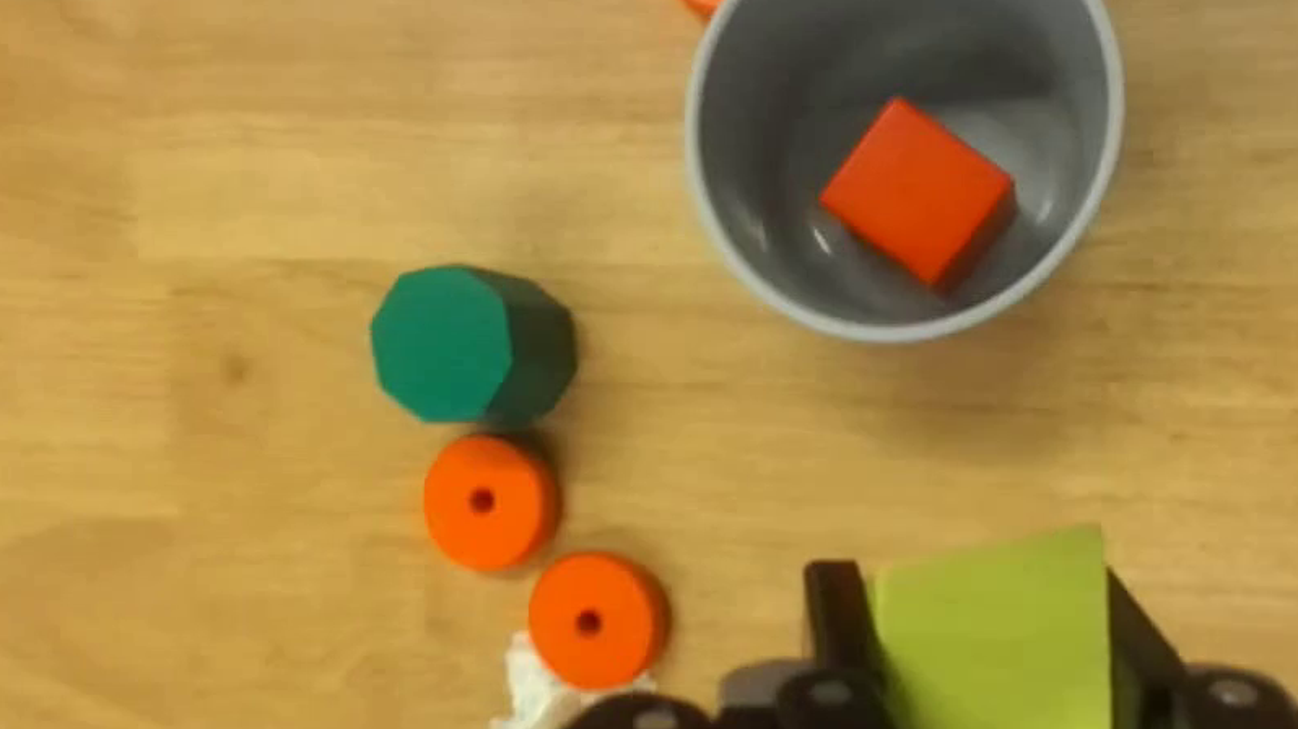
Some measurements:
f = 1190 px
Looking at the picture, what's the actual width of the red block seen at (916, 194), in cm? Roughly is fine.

The red block seen at (916, 194): about 4 centimeters.

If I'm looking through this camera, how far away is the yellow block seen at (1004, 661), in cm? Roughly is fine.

14 centimeters.

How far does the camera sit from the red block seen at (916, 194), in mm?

The depth is 256 millimeters.

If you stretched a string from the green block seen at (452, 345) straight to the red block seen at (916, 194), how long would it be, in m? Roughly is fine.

Straight line: 0.11 meters.

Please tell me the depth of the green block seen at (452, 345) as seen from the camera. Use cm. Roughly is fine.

The green block seen at (452, 345) sits about 28 centimeters away.

